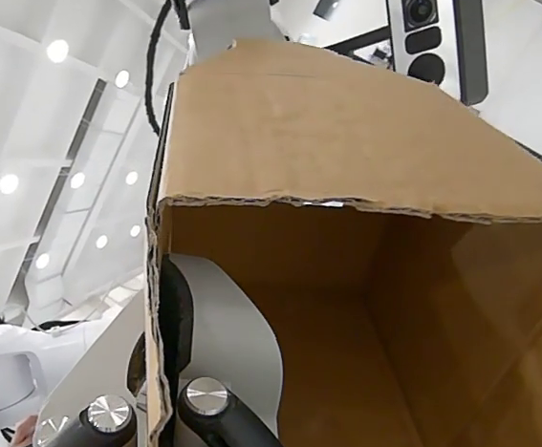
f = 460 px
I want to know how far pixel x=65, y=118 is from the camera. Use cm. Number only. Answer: 430.0
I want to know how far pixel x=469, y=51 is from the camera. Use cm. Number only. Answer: 24.3
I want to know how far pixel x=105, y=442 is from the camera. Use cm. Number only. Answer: 7.5
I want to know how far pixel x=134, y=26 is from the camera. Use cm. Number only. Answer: 466.6
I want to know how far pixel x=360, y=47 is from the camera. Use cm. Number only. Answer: 27.9
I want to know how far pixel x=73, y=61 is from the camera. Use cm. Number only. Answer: 408.5
